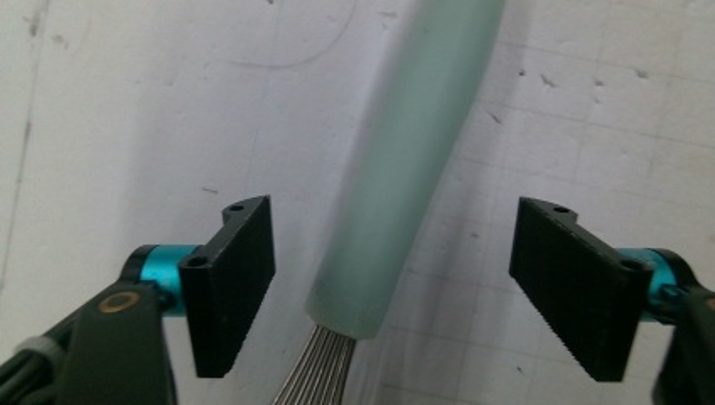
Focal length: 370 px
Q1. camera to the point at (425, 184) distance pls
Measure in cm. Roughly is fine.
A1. 10

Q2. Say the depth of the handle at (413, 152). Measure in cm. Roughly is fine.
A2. 10

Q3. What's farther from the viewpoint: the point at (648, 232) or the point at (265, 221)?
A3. point at (648, 232)

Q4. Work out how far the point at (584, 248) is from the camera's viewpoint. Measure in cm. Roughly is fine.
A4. 7

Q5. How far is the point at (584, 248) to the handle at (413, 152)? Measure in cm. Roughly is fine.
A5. 5

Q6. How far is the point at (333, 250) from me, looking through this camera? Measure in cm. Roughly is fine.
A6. 10

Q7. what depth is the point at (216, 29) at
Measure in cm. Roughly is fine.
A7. 12

